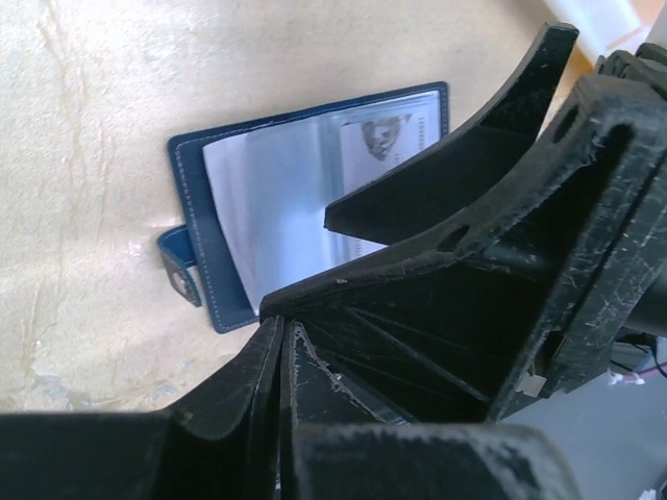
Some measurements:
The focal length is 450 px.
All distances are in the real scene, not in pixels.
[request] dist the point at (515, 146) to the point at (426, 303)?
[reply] 8.4 cm.
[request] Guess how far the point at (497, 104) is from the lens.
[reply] 16.9 cm.
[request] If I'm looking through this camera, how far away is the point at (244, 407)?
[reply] 7.5 cm.
